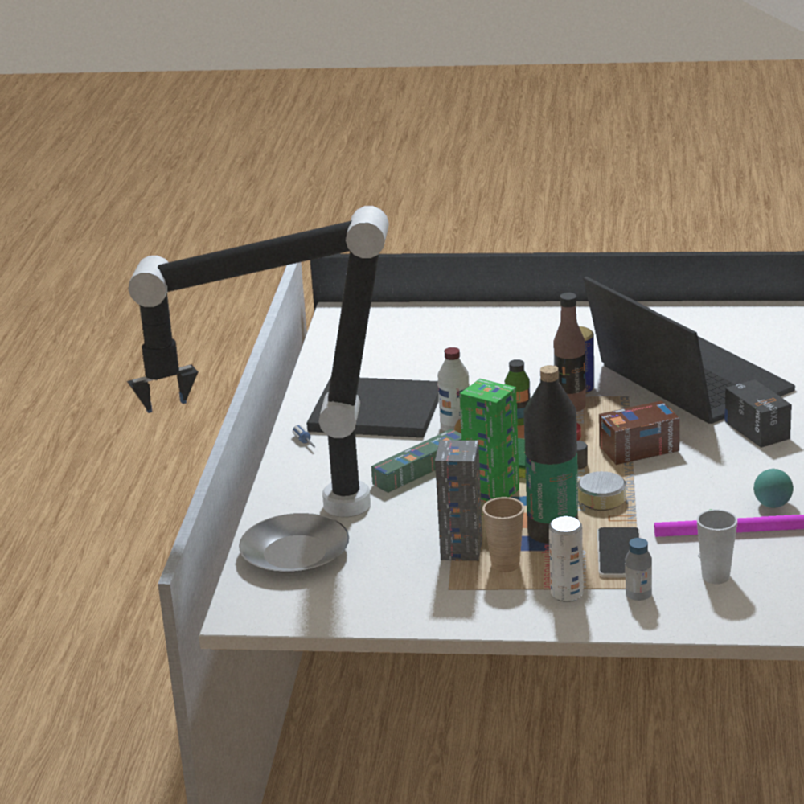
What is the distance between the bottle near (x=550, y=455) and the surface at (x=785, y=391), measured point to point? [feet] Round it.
2 feet
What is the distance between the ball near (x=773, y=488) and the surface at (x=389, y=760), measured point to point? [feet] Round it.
3 feet
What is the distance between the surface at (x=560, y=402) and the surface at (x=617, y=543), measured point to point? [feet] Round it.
1 foot
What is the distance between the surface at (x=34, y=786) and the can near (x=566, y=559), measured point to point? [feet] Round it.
5 feet
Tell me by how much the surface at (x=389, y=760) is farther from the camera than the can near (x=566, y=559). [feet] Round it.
3 feet
